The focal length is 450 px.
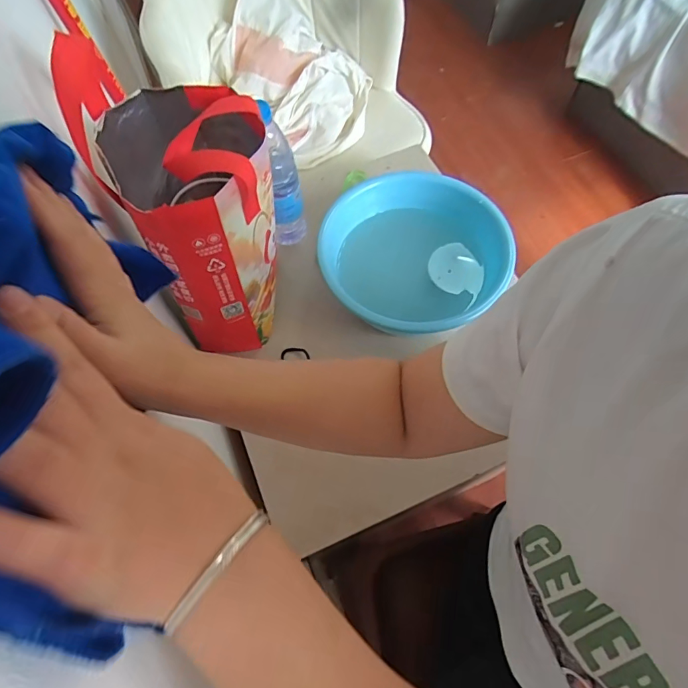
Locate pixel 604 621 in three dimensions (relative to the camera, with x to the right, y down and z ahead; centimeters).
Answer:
(15.3, 16.3, 26.4)

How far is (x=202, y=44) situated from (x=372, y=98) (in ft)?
1.202

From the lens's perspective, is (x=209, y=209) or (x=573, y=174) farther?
(x=573, y=174)

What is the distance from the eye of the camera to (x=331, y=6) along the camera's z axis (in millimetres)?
915

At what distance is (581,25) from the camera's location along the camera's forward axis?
1489 millimetres

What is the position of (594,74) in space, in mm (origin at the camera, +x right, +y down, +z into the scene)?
(759, -817, 1364)

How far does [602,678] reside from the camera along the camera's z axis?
26.3 cm

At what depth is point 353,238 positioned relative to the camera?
649 mm

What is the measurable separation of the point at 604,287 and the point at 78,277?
0.289 meters

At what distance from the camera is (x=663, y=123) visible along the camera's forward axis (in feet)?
4.022

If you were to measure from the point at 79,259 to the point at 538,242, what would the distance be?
4.748 ft

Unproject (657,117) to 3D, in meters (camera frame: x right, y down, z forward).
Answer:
(0.884, -0.638, 1.270)

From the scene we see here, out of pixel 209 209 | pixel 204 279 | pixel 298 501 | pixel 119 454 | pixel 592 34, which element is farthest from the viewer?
pixel 592 34

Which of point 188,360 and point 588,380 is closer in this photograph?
point 588,380

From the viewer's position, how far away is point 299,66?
0.934m

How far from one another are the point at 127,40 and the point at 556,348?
1505 mm

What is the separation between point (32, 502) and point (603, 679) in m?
0.314

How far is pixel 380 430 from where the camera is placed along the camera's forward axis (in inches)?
15.20

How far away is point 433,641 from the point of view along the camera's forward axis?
48.8 cm

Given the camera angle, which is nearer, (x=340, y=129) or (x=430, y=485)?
(x=430, y=485)

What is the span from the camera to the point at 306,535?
0.523 metres

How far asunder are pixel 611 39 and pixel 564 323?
152.1 centimetres

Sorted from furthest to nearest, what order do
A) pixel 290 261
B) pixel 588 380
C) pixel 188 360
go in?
pixel 290 261, pixel 188 360, pixel 588 380
